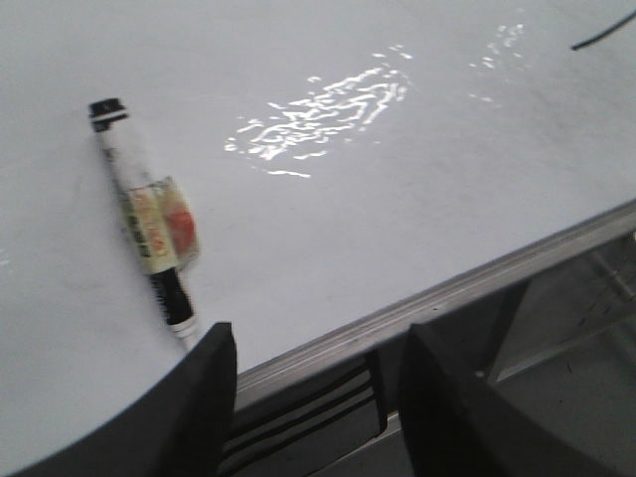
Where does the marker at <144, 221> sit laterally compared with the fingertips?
left 7.5cm
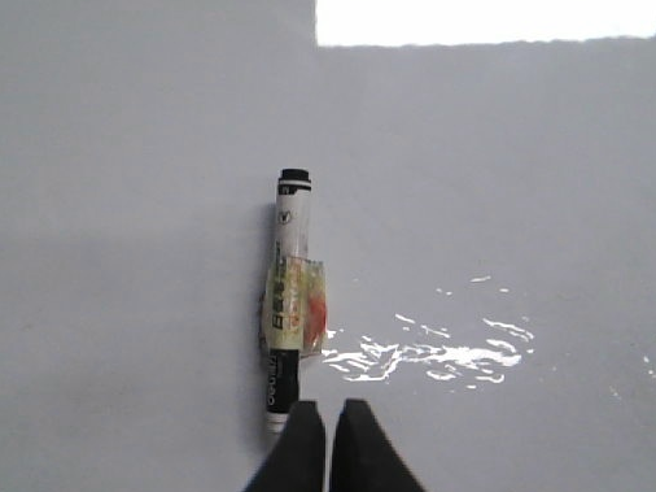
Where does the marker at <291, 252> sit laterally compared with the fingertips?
left 1.4cm
